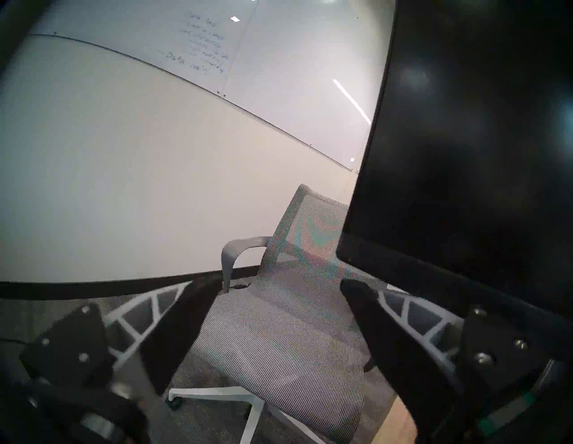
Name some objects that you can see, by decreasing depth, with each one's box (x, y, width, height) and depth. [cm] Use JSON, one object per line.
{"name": "whiteboard", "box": [32, 0, 359, 169], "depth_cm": 148.0}
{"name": "gray mesh office chair", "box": [169, 185, 217, 259], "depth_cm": 64.8}

